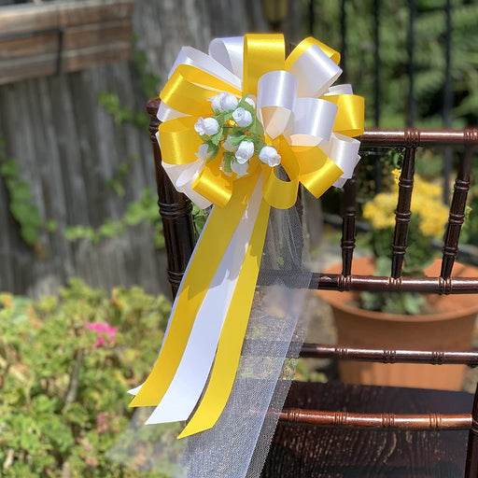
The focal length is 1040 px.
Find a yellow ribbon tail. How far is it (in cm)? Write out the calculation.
Position in the image: (231, 334)
Opposite edges: (203, 429), (269, 205)
Size in the image = √((269 − 203)² + (429 − 205)²) = 234 px
Real size ≈ 23.5 cm
Distance = focal length × real size / size in the image = 1040 × 23.5 / 234 = 104.4 cm
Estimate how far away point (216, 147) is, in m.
0.983
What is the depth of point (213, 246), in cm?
104.0
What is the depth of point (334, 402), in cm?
134.6
